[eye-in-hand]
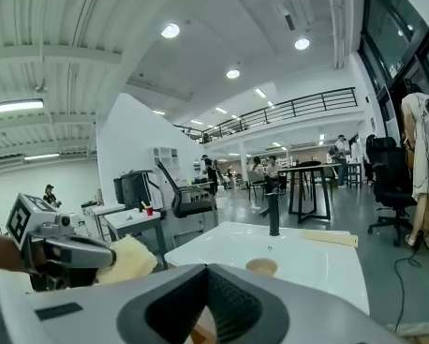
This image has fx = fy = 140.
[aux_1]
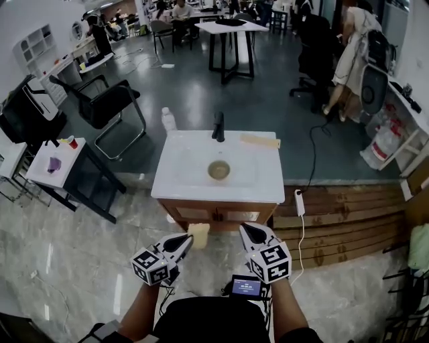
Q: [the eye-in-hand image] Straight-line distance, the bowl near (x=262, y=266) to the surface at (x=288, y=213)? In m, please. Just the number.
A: 2.04
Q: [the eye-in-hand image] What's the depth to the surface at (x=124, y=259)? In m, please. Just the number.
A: 0.14
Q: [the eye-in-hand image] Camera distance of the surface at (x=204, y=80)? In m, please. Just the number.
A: 6.26
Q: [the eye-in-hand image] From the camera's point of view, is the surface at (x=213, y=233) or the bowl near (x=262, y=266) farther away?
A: surface at (x=213, y=233)
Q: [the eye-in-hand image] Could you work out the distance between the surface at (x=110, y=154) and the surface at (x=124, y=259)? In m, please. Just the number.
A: 3.31
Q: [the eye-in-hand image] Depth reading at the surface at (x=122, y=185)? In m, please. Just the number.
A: 2.58
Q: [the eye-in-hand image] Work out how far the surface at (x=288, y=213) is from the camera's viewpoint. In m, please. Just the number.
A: 2.16
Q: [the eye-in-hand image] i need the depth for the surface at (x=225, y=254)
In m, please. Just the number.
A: 0.48
